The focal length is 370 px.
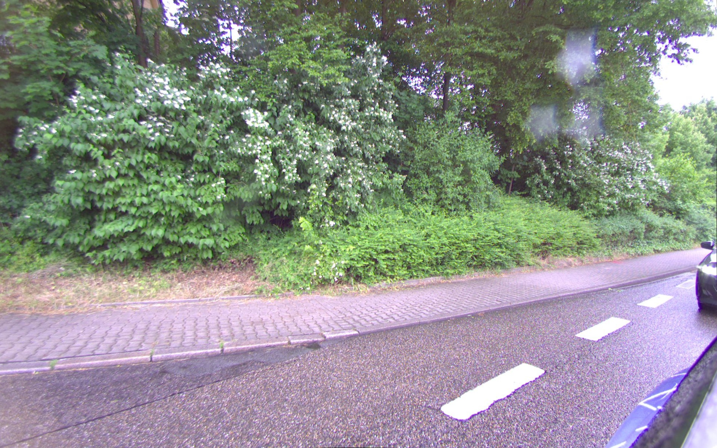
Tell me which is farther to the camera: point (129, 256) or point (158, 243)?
point (158, 243)

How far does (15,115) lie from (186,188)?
13.0 feet

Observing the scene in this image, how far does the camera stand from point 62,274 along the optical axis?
6.09 metres

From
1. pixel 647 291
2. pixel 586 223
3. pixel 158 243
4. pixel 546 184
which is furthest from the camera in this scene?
pixel 546 184

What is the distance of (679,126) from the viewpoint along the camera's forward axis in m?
32.0

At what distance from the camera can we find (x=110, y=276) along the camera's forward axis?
20.6ft

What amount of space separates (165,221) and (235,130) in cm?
224

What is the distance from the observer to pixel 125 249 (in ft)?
19.6

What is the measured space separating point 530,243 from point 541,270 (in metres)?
0.69

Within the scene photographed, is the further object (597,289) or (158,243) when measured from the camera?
(597,289)

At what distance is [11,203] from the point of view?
6381mm

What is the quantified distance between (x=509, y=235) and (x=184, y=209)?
723 cm

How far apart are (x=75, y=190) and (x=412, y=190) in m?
6.96

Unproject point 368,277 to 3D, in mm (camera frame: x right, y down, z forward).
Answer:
(299, 1094, 7302)

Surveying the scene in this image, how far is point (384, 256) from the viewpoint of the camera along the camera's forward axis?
7.19 metres

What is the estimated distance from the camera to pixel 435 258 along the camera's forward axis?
27.7 ft

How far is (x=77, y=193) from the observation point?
5692mm

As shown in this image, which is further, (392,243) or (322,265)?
(392,243)

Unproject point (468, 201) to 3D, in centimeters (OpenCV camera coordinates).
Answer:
(295, -47, 953)

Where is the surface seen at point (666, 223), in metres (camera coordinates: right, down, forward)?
(12.88, 0.13, 15.30)

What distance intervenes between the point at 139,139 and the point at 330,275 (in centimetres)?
371

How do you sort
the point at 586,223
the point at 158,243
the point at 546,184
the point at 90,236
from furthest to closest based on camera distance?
the point at 546,184, the point at 586,223, the point at 158,243, the point at 90,236

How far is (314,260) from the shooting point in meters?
6.87
